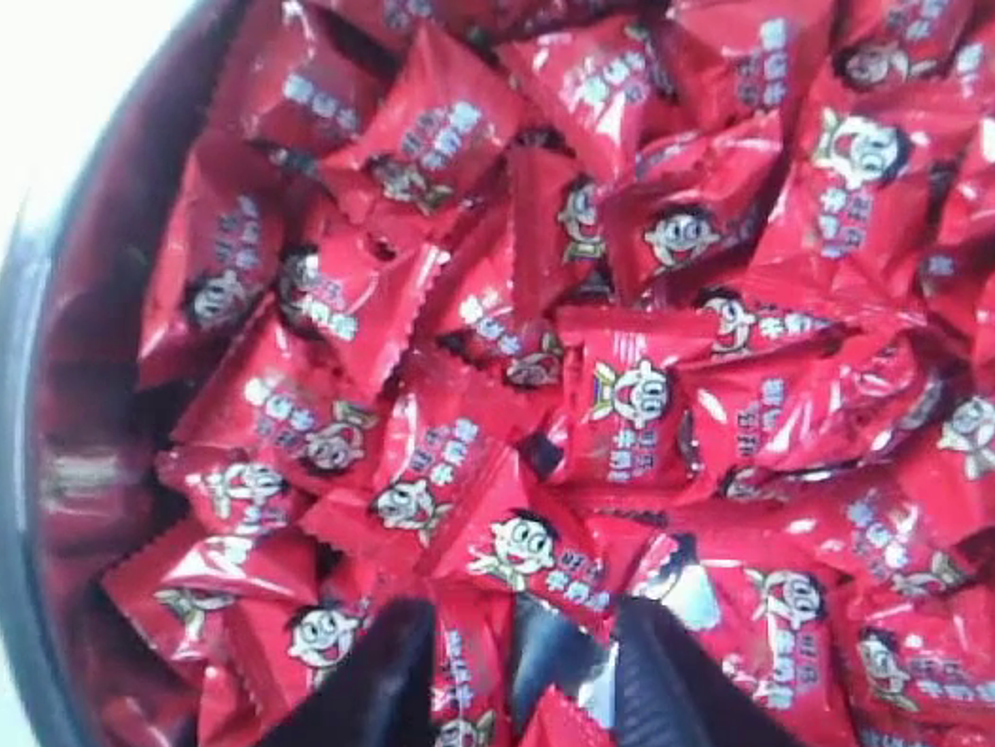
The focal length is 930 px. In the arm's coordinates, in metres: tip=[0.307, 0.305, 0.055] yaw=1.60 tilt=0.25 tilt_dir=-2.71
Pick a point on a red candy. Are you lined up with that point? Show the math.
Red candy: pixel (216, 265)
Going straight down, the gripper lands at: (547, 562)
Offset right in the picture ≈ -0.059 m
Offset up in the picture ≈ 0.051 m
Picture right, in the arm's axes = (cos(yaw), sin(yaw)) = (cos(1.60), sin(1.60)) = (-0.029, 1.000)
Picture up, in the arm's axes = (-sin(yaw), cos(yaw)) = (-1.000, -0.029)
Move = offset right × picture right + offset up × picture up = -0.059 × (-0.029, 1.000) + 0.051 × (-1.000, -0.029) = (-0.049, -0.060) m
New position = tip + move = (0.307, 0.305) + (-0.049, -0.060) = (0.258, 0.245) m
Length of the move = √((-0.049)² + (-0.060)²) = 0.077 m
Lined up (within 0.02 m)? 0.077 ≥ 0.02, so no
